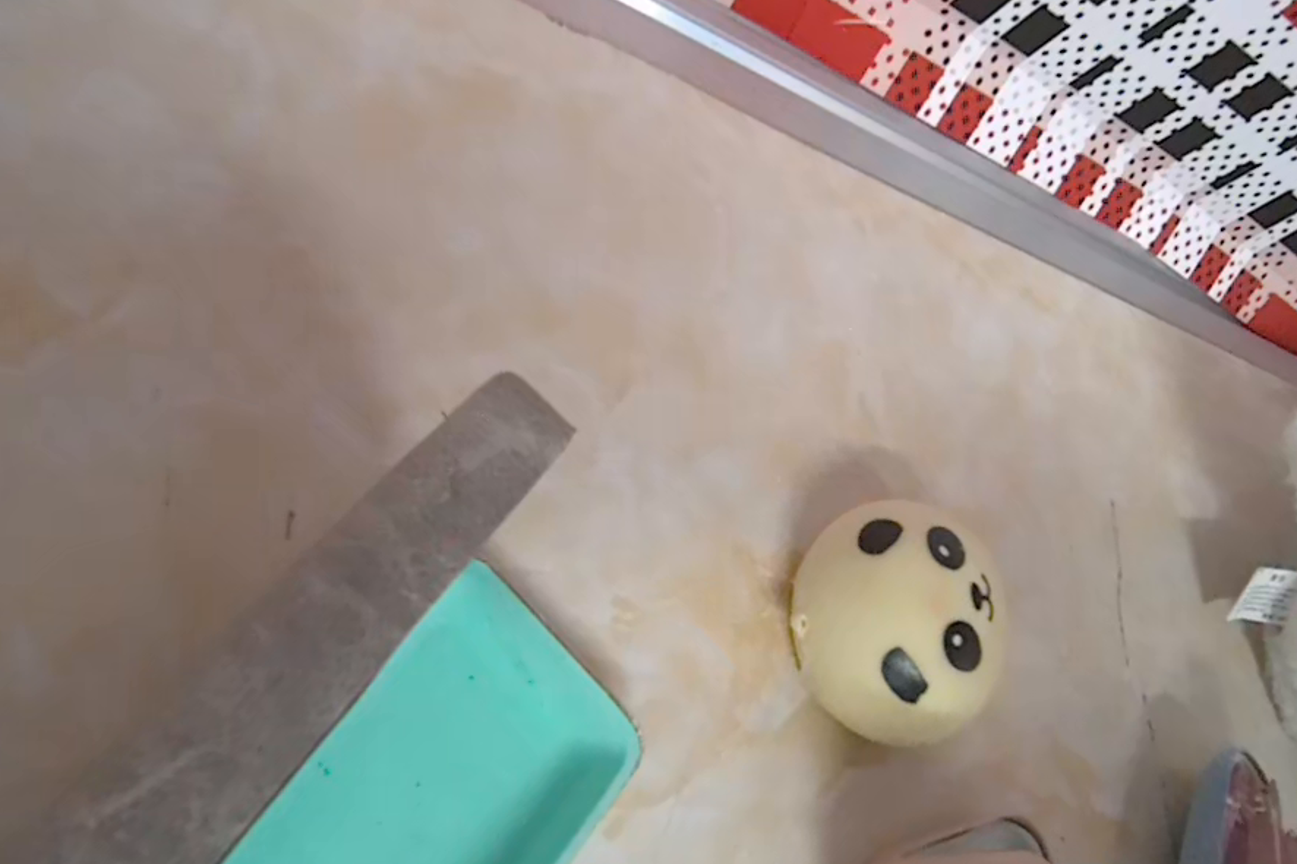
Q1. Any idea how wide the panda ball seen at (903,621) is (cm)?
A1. 6.1 centimeters.

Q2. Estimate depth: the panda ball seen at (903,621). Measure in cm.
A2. 27.0 centimeters.

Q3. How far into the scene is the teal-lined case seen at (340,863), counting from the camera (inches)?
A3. 8.2 inches.

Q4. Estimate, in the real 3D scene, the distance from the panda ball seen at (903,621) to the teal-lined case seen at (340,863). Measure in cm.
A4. 15.2 centimeters.

